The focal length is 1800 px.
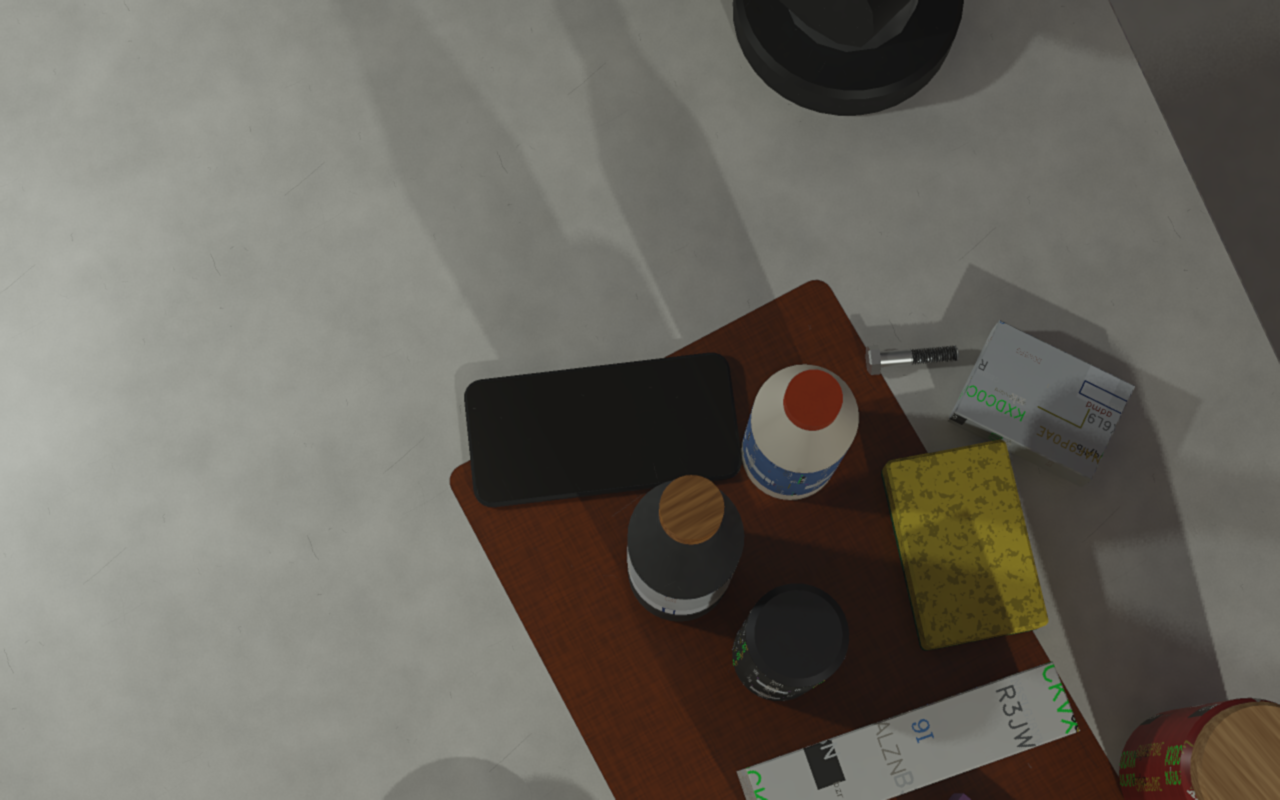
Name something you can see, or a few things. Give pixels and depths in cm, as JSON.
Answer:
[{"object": "sponge", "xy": [963, 545], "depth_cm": 103.7}, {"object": "phone", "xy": [601, 429], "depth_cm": 107.0}]

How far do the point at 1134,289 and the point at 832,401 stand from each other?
10.71 inches

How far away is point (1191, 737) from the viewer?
0.917 metres

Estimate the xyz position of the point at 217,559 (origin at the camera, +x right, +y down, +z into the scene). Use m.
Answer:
(-0.248, 0.094, 1.061)

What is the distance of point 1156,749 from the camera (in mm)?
964

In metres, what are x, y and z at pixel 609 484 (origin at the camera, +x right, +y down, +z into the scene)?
(-0.018, 0.050, 1.063)

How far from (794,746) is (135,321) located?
0.468 metres

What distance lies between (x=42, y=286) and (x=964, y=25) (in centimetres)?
59.3

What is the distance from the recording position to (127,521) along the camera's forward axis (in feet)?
3.495

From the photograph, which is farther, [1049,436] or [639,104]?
[639,104]

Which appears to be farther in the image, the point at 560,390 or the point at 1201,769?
the point at 560,390

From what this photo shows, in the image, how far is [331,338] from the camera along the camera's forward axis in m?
1.090

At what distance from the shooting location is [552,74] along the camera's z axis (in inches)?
44.42

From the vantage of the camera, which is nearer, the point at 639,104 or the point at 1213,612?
the point at 1213,612

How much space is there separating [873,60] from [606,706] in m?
0.419

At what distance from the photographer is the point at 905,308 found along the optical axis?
1.096 metres

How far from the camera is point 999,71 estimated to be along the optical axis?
1.130 m

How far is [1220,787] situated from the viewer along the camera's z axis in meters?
0.894
